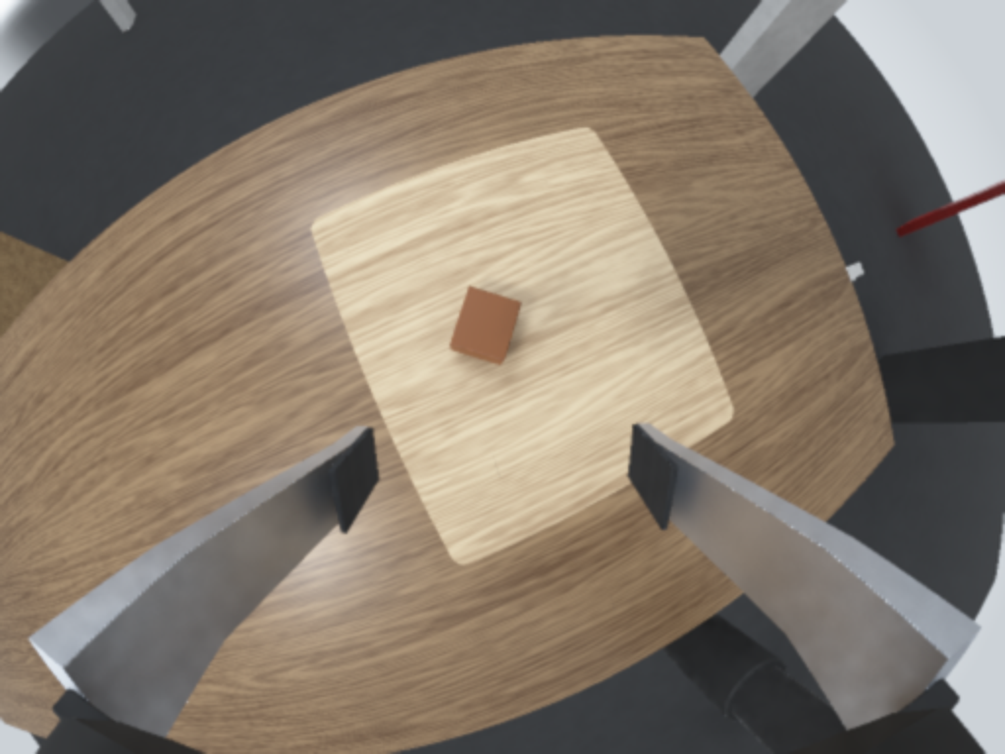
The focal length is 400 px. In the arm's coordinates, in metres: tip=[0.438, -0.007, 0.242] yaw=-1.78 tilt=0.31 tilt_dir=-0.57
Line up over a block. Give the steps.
Block: pixel (485, 324)
Where the gripper would land: (478, 429)
Error right in the image ≈ 0.004 m
Error up in the image ≈ 0.071 m
Image right, in the arm's axes = (cos(yaw), sin(yaw)) = (cos(-1.78), sin(-1.78)) = (-0.208, -0.978)
Image up, in the arm's axes = (-sin(yaw), cos(yaw)) = (0.978, -0.208)
Move = error right × image right + error up × image up = 0.004 × (-0.208, -0.978) + 0.071 × (0.978, -0.208) = (0.069, -0.019) m
Goal = tip + move = (0.438, -0.007) + (0.069, -0.019) = (0.507, -0.026) m
Length of the move = √(0.069² + (-0.019)²) = 0.072 m
Already lined up (within 0.02 m)? 0.072 ≥ 0.02, so no
